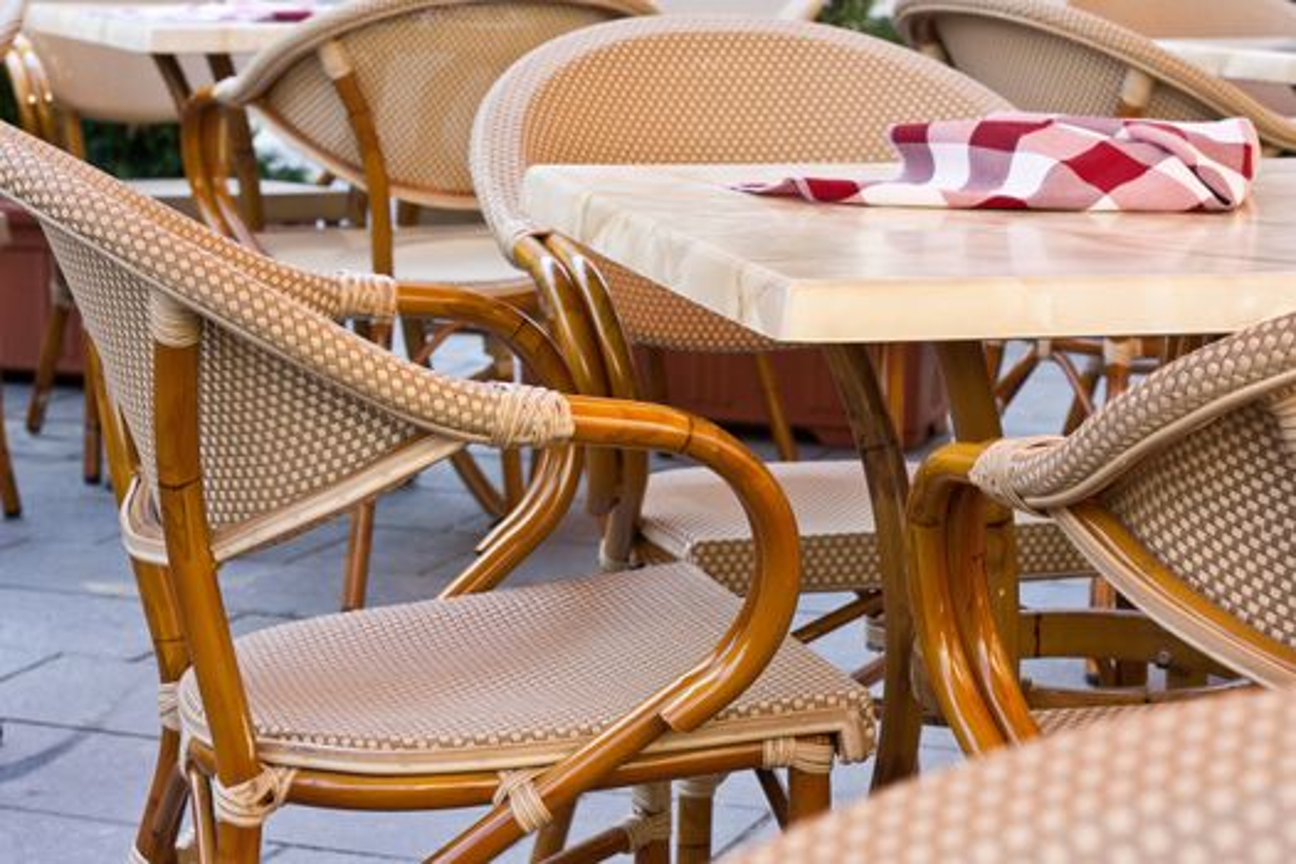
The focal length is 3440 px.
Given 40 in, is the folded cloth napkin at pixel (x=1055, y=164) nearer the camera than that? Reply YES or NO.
NO
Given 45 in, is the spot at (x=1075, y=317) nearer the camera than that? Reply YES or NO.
NO
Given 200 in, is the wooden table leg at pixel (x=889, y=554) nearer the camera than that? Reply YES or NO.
YES
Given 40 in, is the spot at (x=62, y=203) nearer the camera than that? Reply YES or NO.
NO
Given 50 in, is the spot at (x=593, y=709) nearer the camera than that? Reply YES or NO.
NO
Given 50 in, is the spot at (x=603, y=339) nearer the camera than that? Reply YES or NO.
NO
